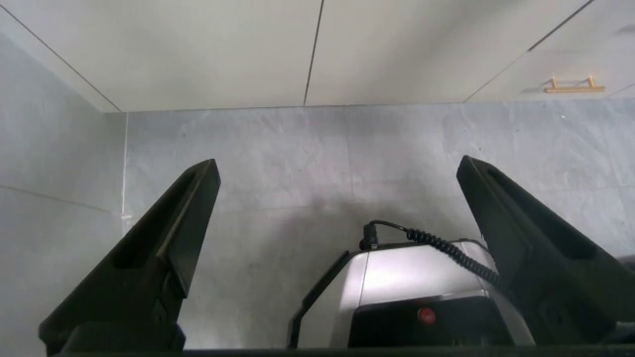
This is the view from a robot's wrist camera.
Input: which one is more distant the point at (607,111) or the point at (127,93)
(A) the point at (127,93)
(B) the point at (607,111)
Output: B
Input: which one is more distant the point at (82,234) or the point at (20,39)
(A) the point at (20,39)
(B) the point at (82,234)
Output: B
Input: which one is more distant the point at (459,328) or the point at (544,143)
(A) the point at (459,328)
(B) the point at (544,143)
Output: B
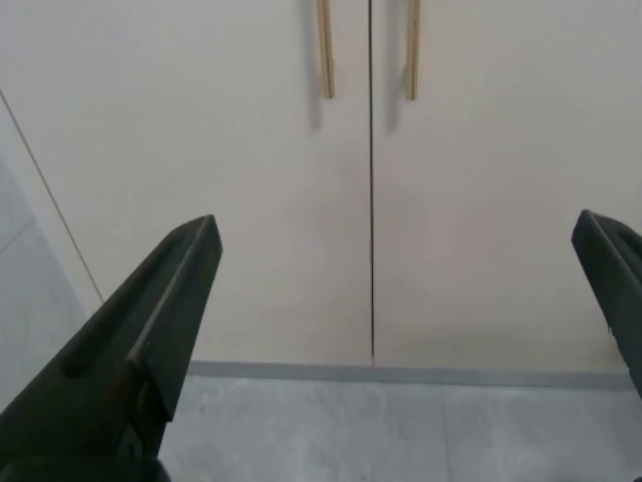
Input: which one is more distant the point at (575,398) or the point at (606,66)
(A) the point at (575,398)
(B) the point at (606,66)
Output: A
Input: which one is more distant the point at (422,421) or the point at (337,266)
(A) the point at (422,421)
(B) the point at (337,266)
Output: A
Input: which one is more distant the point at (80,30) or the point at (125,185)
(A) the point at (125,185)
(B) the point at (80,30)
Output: A
